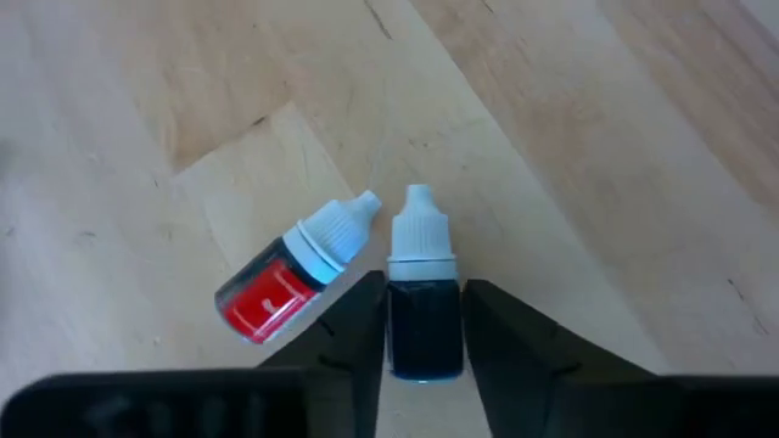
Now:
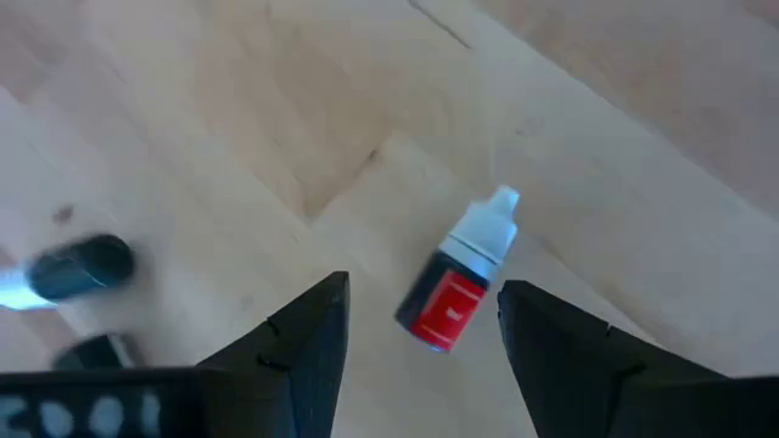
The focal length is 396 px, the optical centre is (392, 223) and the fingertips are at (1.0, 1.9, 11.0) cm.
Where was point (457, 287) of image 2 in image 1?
[280, 280]
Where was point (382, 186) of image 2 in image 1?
[260, 156]
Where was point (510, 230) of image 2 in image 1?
[361, 238]
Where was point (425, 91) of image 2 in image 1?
[335, 71]
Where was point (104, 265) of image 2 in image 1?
out of view
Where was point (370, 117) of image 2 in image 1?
[272, 81]
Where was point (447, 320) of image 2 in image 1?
[261, 311]
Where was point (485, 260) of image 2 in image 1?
[321, 262]
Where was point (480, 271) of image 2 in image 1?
[312, 272]
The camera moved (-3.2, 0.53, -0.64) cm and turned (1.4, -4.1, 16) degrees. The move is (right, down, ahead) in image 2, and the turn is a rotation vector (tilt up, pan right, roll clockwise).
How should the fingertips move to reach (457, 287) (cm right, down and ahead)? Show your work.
Match in image 1: (280, 280)
Lens distortion: small
Corrected for the turn = (280, 280) rotated by (-1.4, 4.1, -16) degrees = (330, 313)
Disparity in x = 330 - 457 = -127 px
Pixels from centre = 330 - 392 = -62 px
Depth = (focal length · move right - pixels from centre · move ahead) / disparity = (396 · (-3.2) - (-62) · (-0.64)) / (-127) = (-1267.2 - 39.68) / (-127) = -1306.88 / (-127) = 10.3 cm
Right of the camera = (x - centre x) · depth / focal length = (457 - 392) · 10.3 / 396 = 1.7 cm
Down from the camera = (y - centre y) · depth / focal length = (287 - 223) · 10.3 / 396 = 1.7 cm
Offset = (right, down, depth) - fingertips = (1.7, 1.7, 10.3) - (1.0, 1.9, 11.0) = (0.7, -0.2, -0.7) cm
Is that point where the fingertips would close? yes
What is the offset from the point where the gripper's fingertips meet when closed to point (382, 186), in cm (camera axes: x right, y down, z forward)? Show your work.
Match in image 1: (260, 156)
Lens distortion: small
Corrected for the turn = (260, 156) rotated by (-1.4, 4.1, -16) degrees = (279, 201)
Disparity in x = 279 - 382 = -103 px
Pixels from centre = 279 - 392 = -113 px
Depth = (focal length · move right - pixels from centre · move ahead) / disparity = (396 · (-3.2) - (-113) · (-0.64)) / (-103) = (-1267.2 - 72.32) / (-103) = -1339.52 / (-103) = 13.0 cm
Right of the camera = (x - centre x) · depth / focal length = (382 - 392) · 13.0 / 396 = -0.3 cm
Down from the camera = (y - centre y) · depth / focal length = (186 - 223) · 13.0 / 396 = -1.2 cm
Offset = (right, down, depth) - fingertips = (-0.3, -1.2, 13.0) - (1.0, 1.9, 11.0) = (-1.3, -3.1, 2.0) cm
Is that point where the fingertips would close? no
